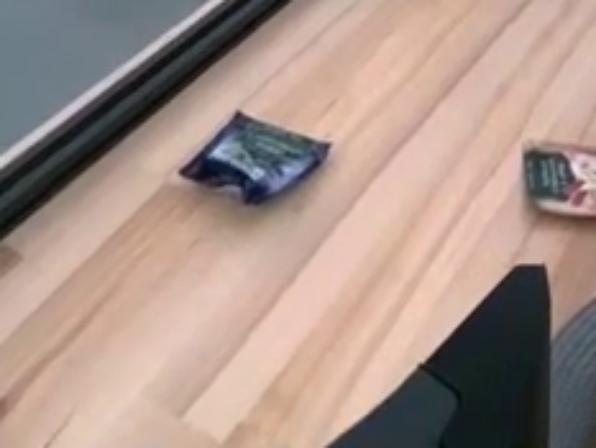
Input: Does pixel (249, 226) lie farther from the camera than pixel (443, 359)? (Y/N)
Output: Y
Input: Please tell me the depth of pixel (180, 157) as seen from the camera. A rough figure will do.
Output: 50 centimeters
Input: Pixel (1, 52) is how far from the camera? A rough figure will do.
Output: 174 centimeters
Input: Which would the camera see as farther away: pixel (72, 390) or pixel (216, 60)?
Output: Pixel (216, 60)
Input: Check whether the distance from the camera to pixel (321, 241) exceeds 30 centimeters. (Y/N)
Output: Y
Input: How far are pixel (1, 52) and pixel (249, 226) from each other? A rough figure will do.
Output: 141 centimeters
